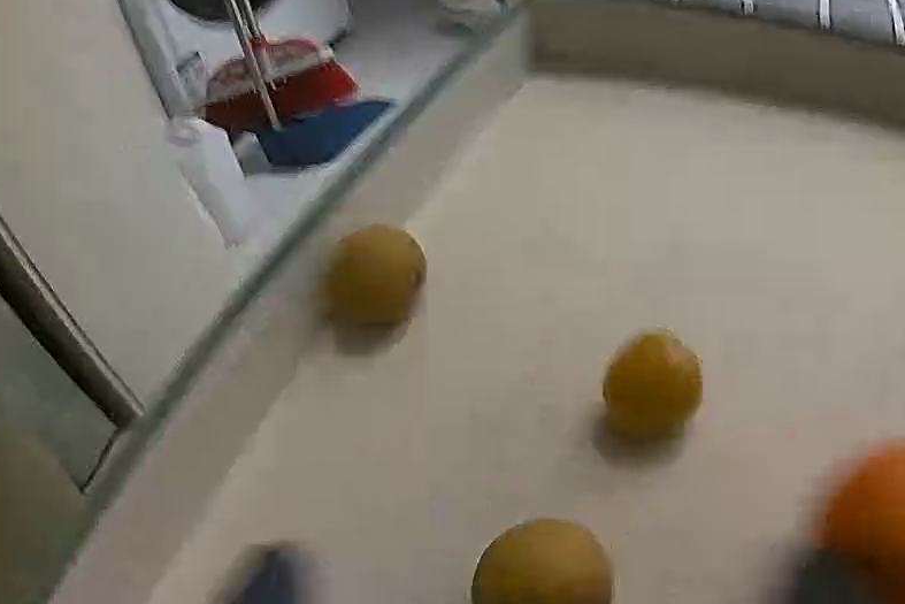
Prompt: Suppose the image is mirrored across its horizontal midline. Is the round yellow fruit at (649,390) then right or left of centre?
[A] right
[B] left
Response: [A]

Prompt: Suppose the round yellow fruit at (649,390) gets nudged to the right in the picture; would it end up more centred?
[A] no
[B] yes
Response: [A]

